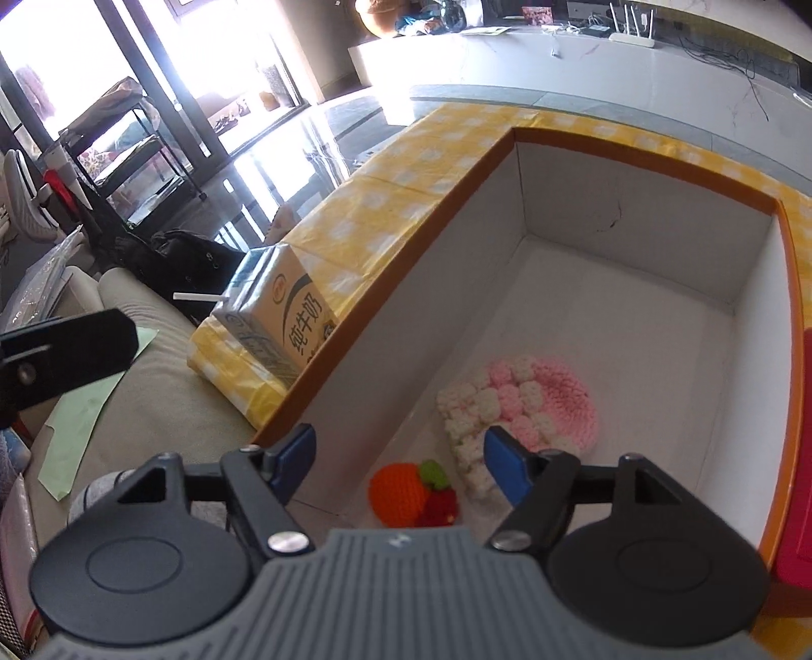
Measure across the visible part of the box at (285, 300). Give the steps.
Physical span ≈ 7.2 cm
Edges: (244, 347), (308, 275)
Span in pixels = √((308 − 244)² + (347 − 275)²) = 96 px
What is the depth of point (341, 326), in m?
0.177
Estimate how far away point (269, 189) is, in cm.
151.2
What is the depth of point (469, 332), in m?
0.286
